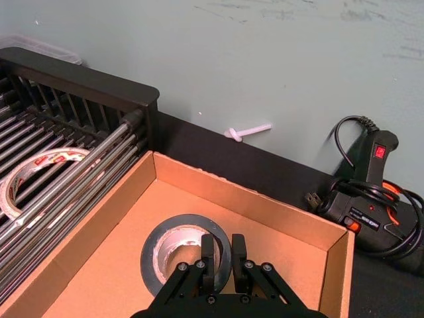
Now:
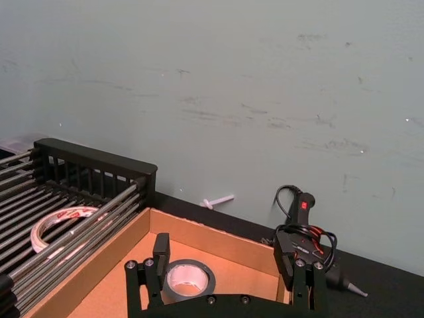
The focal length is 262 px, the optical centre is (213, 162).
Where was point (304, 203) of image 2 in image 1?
[381, 149]
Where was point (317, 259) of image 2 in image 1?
[389, 237]
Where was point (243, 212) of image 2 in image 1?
[282, 148]
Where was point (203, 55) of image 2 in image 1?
out of view
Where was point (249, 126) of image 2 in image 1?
[304, 17]
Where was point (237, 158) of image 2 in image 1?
[279, 73]
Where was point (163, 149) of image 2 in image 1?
[171, 57]
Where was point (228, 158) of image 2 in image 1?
[266, 71]
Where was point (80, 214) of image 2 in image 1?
[66, 158]
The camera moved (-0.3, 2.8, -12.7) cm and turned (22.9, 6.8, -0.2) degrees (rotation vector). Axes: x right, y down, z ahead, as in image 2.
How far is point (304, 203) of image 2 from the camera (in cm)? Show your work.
In image 1: (381, 149)
Lens distortion: small
Corrected for the turn = (381, 149) rotated by (-22.9, -6.8, 0.2) degrees = (348, 256)
Parallax in y = 256 - 203 = 53 px
Pixels from centre = 256 - 162 = 94 px
Depth = (focal length * move down - pixels from centre * move ahead) / parallax = (262 * 2.8 - 94 * (-12.7)) / 53 = (733.6 - (-1193.8)) / 53 = 1927.4 / 53 = 36.4 cm
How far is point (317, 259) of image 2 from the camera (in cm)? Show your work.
In image 1: (389, 237)
Lens distortion: small
Corrected for the turn = (389, 237) rotated by (-22.9, -6.8, 0.2) degrees = (379, 361)
Parallax in y = 361 - 259 = 102 px
Pixels from centre = 361 - 162 = 199 px
Depth = (focal length * move down - pixels from centre * move ahead) / parallax = (262 * 2.8 - 199 * (-12.7)) / 102 = (733.6 - (-2527.3)) / 102 = 3260.9 / 102 = 32.0 cm
